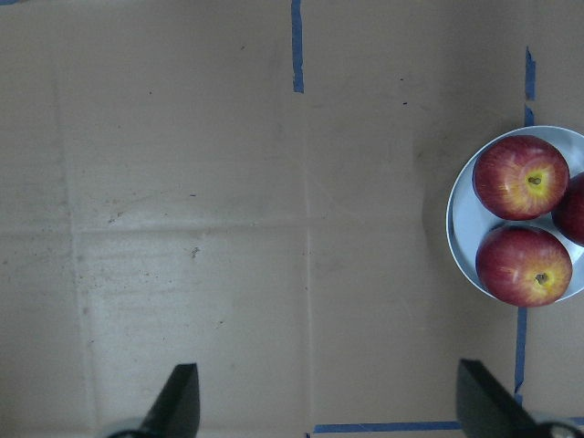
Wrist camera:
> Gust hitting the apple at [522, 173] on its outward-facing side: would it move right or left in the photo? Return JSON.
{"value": "left"}
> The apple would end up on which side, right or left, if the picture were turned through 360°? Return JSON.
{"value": "right"}
